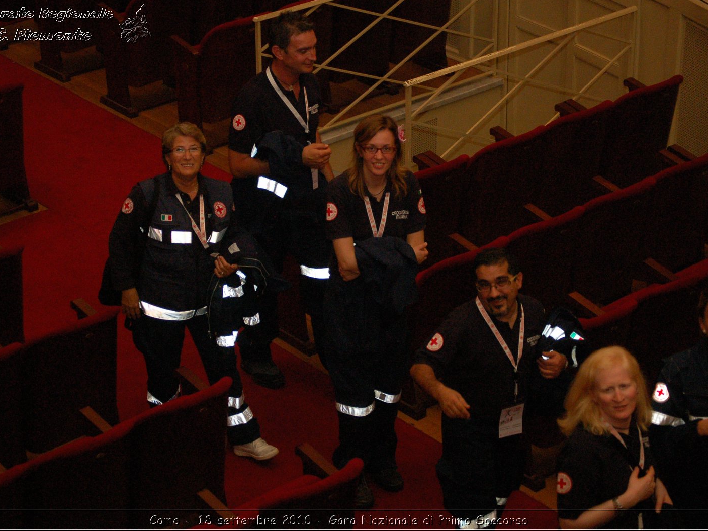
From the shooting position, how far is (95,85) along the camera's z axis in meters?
14.0

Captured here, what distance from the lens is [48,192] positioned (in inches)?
467

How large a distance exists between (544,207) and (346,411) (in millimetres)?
3155

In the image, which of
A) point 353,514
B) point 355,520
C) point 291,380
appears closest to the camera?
point 353,514

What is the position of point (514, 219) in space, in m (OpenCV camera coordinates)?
(0.79, -0.23, 9.92)

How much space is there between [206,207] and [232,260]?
0.22 meters

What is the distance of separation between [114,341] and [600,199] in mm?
2371

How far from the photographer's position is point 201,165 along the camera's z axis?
745 cm

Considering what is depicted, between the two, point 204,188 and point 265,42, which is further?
point 265,42

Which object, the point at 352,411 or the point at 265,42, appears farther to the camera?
the point at 265,42

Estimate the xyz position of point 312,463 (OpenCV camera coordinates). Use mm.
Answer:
(-145, 691, 6984)

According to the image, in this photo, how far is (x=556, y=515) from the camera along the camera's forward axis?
24.0ft

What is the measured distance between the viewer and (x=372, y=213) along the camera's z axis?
7.14 meters

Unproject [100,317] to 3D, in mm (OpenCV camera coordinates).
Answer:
(-964, 196, 7610)

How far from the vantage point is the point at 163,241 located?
24.4 feet

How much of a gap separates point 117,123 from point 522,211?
4.05m

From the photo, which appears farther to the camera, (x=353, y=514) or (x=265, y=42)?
(x=265, y=42)

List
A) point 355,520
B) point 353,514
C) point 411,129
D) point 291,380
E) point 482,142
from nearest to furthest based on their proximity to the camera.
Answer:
point 353,514 → point 355,520 → point 291,380 → point 411,129 → point 482,142

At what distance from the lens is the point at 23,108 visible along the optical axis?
44.6 feet

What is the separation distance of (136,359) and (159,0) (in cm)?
392

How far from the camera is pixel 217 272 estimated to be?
7.46 meters

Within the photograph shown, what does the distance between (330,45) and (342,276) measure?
21.4ft

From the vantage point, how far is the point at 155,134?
1295 cm
